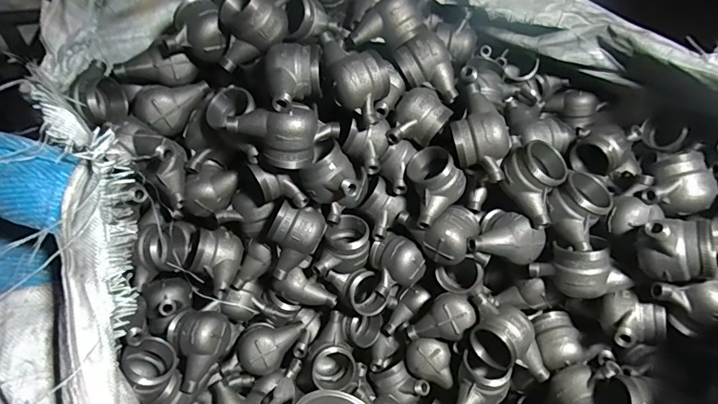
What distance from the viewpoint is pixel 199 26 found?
643mm

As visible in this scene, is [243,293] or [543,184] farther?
[243,293]

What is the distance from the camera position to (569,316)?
72.0 cm

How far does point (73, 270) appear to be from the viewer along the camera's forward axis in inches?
15.44

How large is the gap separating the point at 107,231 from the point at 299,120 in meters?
0.28

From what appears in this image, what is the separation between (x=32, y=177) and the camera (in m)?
0.40

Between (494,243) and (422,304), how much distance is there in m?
0.22

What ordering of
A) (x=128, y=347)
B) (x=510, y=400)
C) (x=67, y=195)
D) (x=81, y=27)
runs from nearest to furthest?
(x=67, y=195)
(x=81, y=27)
(x=128, y=347)
(x=510, y=400)

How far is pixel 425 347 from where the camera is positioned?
0.76 metres

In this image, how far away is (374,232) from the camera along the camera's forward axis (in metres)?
0.73

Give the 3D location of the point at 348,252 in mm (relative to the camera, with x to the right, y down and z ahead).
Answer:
(-17, 86, 719)

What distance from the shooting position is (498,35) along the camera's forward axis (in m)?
0.88

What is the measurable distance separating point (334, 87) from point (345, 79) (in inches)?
0.92

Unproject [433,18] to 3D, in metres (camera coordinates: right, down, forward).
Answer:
(0.164, -0.402, 0.919)

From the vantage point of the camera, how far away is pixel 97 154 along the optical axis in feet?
1.37

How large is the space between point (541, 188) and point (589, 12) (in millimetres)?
403

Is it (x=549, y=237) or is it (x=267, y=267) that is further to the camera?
(x=267, y=267)

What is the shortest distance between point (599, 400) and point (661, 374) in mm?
93

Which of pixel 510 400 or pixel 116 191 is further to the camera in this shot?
pixel 510 400

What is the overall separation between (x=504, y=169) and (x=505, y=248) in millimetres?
128

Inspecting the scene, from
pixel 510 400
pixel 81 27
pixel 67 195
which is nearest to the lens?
pixel 67 195

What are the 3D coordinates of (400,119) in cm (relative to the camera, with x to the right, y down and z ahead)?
(6.9, -13.6, 69.0)

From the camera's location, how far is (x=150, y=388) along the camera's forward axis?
64.3cm
